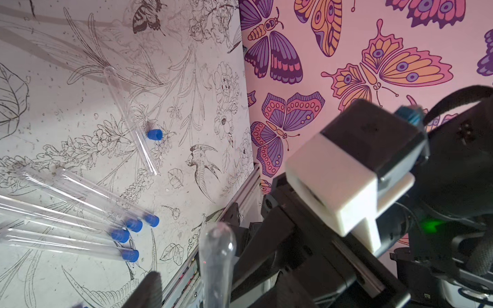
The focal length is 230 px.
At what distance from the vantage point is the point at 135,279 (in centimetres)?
31.9

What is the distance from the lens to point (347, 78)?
617mm

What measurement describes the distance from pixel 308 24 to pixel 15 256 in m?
0.680

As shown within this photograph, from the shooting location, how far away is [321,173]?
0.099m

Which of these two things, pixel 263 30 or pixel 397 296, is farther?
pixel 263 30

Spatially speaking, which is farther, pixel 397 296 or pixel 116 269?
pixel 116 269

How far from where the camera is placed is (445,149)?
0.154 m

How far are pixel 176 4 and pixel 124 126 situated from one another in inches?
9.01

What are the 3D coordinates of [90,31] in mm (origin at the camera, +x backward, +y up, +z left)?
(-247, 133, 180)

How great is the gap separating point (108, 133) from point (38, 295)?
0.564 ft

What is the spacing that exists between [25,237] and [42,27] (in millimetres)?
189

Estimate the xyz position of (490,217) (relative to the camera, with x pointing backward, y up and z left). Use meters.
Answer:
(-0.180, -0.042, -0.168)

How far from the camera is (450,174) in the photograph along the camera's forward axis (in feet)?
0.501

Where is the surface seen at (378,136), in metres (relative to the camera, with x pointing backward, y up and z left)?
(-0.098, 0.006, -0.052)

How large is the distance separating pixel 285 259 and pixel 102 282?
242 millimetres

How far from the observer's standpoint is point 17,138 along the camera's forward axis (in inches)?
7.35

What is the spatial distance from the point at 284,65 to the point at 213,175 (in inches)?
14.07

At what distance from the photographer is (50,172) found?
0.213 m

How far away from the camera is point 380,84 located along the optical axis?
0.598 m

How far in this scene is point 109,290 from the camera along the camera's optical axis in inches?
11.02

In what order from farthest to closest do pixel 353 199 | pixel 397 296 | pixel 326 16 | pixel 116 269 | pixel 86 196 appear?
1. pixel 326 16
2. pixel 116 269
3. pixel 86 196
4. pixel 397 296
5. pixel 353 199

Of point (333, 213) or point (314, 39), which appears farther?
point (314, 39)

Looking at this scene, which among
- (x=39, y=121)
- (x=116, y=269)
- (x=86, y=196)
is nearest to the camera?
(x=39, y=121)
